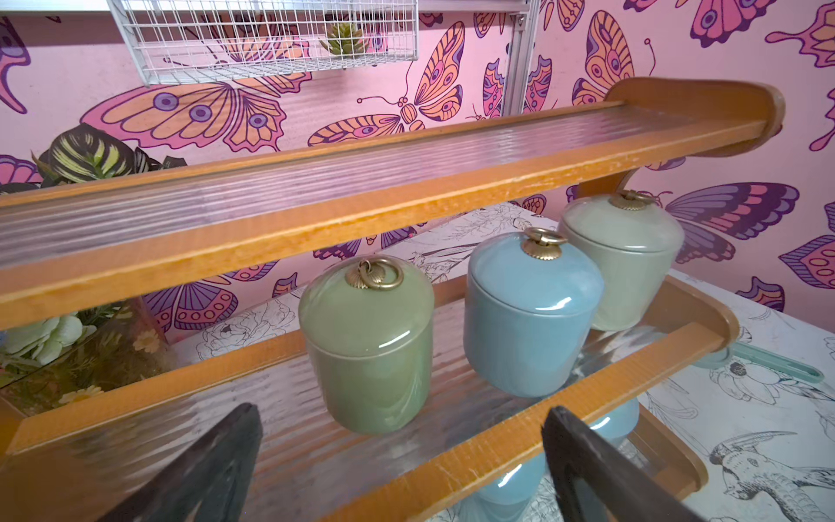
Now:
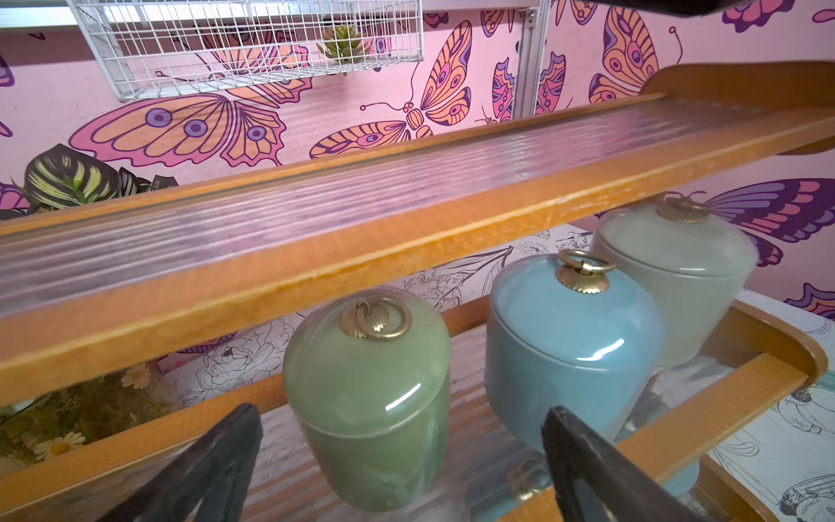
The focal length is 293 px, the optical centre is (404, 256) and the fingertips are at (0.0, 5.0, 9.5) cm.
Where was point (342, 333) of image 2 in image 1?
[348, 285]
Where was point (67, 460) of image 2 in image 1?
[86, 405]
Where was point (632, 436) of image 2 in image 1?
[580, 381]
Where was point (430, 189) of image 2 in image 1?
[419, 171]
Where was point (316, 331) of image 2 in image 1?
[326, 285]
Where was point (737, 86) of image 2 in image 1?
[678, 98]
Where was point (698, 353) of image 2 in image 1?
[640, 320]
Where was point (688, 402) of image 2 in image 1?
[627, 358]
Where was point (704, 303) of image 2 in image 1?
[642, 276]
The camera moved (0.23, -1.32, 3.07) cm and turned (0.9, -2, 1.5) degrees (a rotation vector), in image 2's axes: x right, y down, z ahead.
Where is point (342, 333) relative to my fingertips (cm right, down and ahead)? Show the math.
Same point in image 1: (348, 285)
Lens distortion: small
Without the rotation = (348, 285) rotated by (-0.9, 2, -1.5) degrees = (359, 291)
Parallax in y = 291 - 333 = -42 px
Pixels from centre = 291 - 256 = 35 px
Depth = (focal length * move down - pixels from centre * move ahead) / parallax = (293 * (-1.32) - 35 * 3.07) / (-42) = (-386.76 - 107.45) / (-42) = -494.21 / (-42) = 11.8 cm
Right of the camera ~ -2.5 cm
Down from the camera ~ 2.9 cm
Offset = (right, down, depth) - fingertips = (-2.5, 2.9, 11.8) - (0.0, 5.0, 9.5) = (-2.5, -2.1, 2.3) cm
Between the fingers? no
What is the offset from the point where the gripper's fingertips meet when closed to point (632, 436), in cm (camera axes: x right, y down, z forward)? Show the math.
Same point in image 1: (580, 381)
Lens distortion: small
Without the rotation = (580, 381) rotated by (-0.9, 2, -1.5) degrees = (599, 384)
Parallax in y = 384 - 436 = -52 px
Pixels from centre = 384 - 256 = 128 px
Depth = (focal length * move down - pixels from centre * move ahead) / parallax = (293 * (-1.32) - 128 * 3.07) / (-52) = (-386.76 - 392.96) / (-52) = -779.72 / (-52) = 15.0 cm
Right of the camera ~ 11.8 cm
Down from the camera ~ 8.7 cm
Offset = (right, down, depth) - fingertips = (11.8, 8.7, 15.0) - (0.0, 5.0, 9.5) = (11.8, 3.7, 5.5) cm
Between the fingers? no
